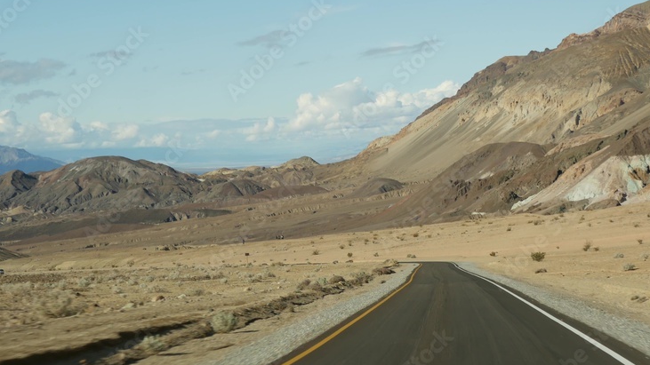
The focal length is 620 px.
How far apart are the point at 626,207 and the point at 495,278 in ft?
145

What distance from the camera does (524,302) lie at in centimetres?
1912

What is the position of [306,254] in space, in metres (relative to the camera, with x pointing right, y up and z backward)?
(-2.26, -8.74, -75.16)

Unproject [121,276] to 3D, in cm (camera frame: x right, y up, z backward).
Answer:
(-1599, -742, -4891)

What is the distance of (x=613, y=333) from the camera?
12831mm

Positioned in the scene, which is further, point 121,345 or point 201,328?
point 201,328

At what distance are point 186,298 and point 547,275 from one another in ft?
62.6

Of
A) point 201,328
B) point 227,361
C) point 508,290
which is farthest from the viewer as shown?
point 508,290

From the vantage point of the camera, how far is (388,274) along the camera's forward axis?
123 feet

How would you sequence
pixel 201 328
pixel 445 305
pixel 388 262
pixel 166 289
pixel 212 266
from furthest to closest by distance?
pixel 212 266, pixel 388 262, pixel 166 289, pixel 445 305, pixel 201 328

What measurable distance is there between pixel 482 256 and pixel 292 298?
42.1 meters

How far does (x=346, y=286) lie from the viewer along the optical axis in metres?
28.6

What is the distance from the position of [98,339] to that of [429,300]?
432 inches

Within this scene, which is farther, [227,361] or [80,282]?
[80,282]

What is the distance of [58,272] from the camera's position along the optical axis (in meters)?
74.5

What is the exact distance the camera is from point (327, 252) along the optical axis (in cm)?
7657

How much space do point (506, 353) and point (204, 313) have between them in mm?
9792

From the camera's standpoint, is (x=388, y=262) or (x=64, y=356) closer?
(x=64, y=356)

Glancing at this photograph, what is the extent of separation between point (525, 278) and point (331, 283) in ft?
35.0

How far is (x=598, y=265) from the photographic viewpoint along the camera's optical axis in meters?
35.7

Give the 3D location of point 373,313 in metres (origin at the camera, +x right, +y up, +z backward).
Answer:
(1.32, -3.60, -17.09)

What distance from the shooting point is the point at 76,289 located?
32693mm

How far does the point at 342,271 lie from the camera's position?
143 ft
